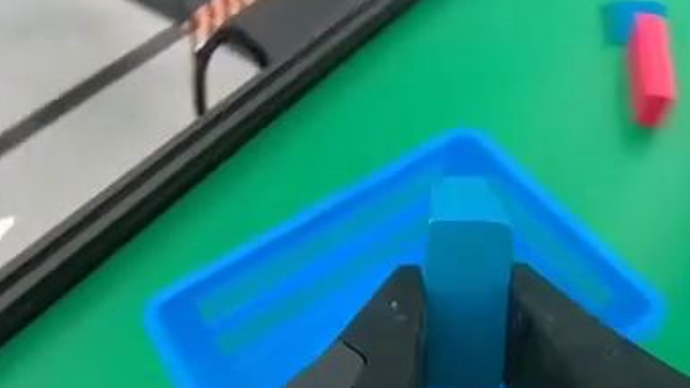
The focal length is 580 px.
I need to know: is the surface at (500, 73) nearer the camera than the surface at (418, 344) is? No
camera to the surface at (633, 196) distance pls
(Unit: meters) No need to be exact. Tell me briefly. The surface at (633, 196) lies at roughly 0.28m from the camera.
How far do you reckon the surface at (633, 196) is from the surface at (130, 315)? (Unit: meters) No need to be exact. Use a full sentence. The distance from the surface at (633, 196) to the surface at (130, 315) is 0.25m.
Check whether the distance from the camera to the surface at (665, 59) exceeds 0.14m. Yes
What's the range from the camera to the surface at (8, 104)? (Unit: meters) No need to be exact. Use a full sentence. The image puts the surface at (8, 104) at a depth of 1.62m.
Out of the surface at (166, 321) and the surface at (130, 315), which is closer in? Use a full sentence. From the camera's viewpoint, the closer of the surface at (166, 321) and the surface at (130, 315) is the surface at (166, 321).
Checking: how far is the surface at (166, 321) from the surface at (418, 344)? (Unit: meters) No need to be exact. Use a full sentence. The surface at (418, 344) lies at a distance from the surface at (166, 321) of about 0.15m.
